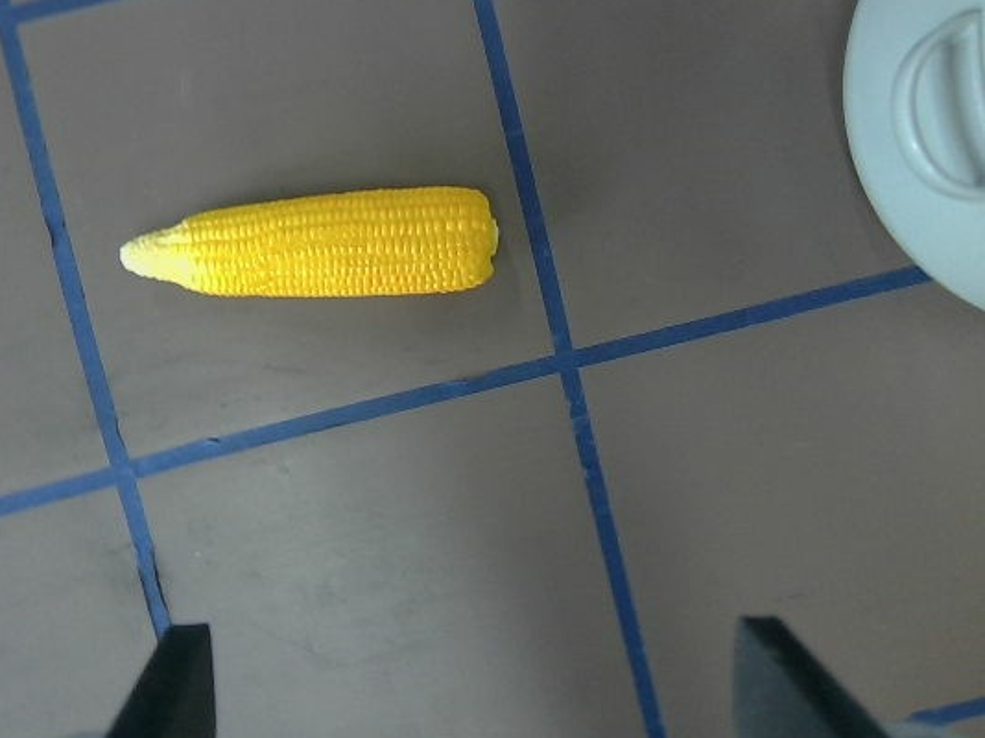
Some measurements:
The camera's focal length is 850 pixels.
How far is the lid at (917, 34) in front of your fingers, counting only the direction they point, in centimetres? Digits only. 21.0
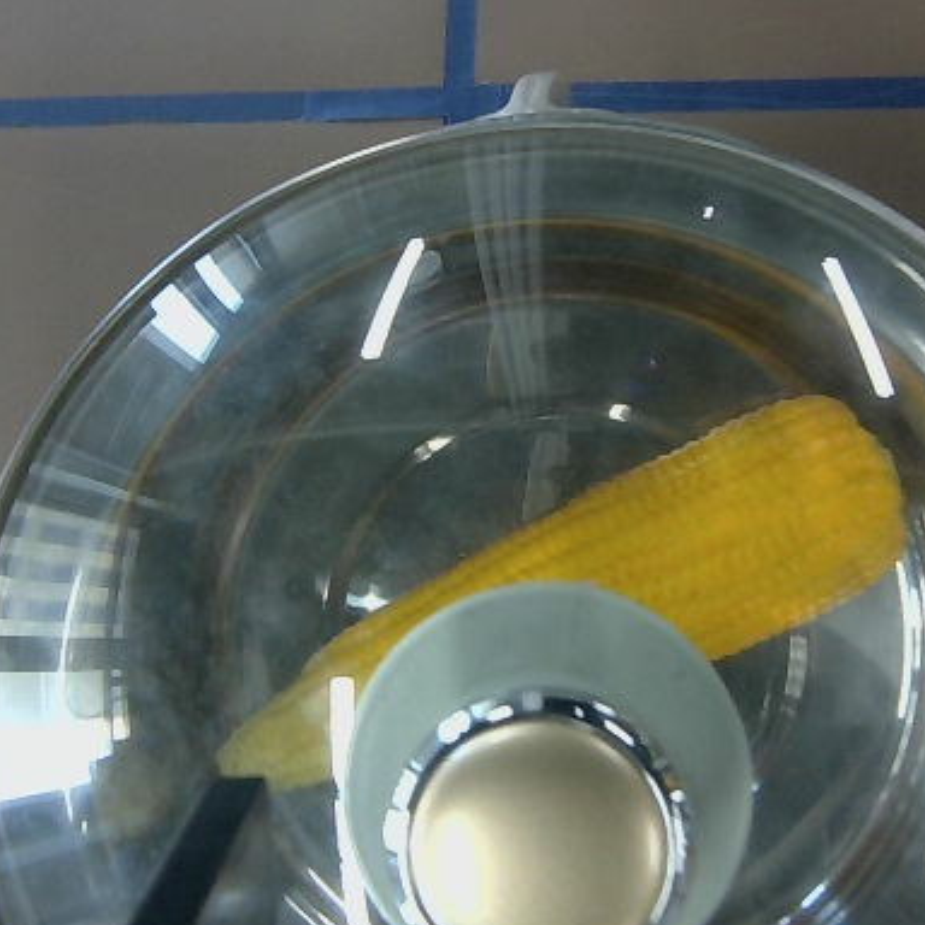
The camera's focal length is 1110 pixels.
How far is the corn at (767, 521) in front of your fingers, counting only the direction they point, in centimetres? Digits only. 9.6
